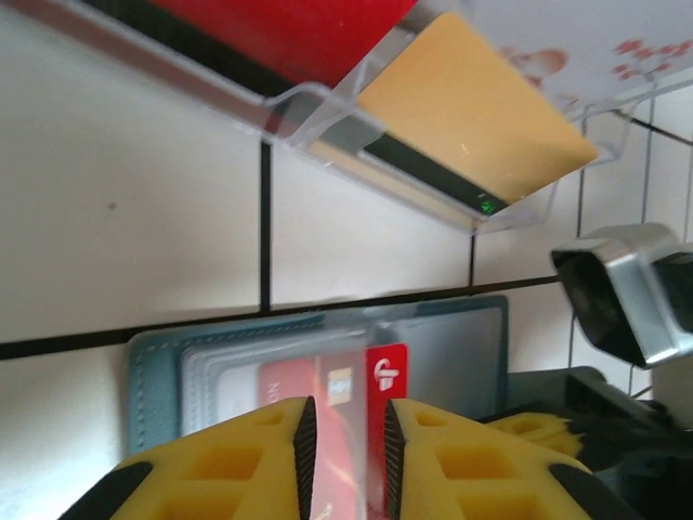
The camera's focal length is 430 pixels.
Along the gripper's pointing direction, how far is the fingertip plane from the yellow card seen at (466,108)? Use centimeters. around 5.8 cm
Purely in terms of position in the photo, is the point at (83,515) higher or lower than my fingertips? lower
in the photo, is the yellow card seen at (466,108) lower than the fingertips no
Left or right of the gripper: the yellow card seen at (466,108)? right
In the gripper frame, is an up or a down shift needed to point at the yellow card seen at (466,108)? up
